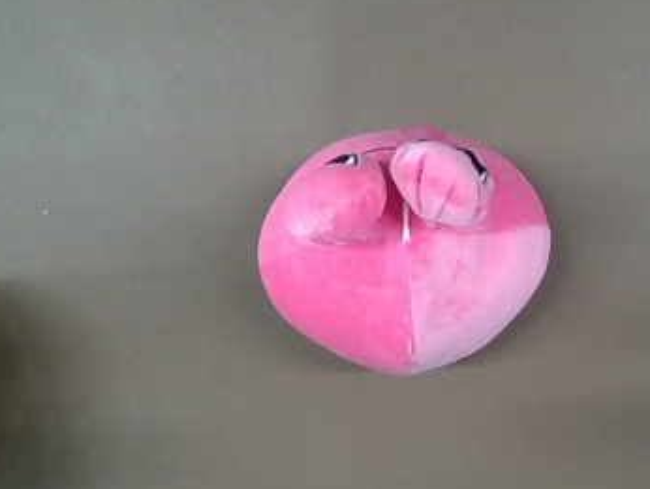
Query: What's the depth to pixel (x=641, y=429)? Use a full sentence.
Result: The image puts pixel (x=641, y=429) at a depth of 0.530 metres.
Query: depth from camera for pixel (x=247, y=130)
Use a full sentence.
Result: From the viewpoint of this photo, pixel (x=247, y=130) is 0.553 metres away.
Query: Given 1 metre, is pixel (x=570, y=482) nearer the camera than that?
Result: Yes.
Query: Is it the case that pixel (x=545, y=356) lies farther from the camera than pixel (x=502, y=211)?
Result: Yes.
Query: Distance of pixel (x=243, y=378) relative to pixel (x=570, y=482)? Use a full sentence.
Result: The Euclidean distance from pixel (x=570, y=482) to pixel (x=243, y=378) measures 0.270 metres.
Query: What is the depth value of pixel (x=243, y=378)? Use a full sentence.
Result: The camera is separated from pixel (x=243, y=378) by 0.577 metres.
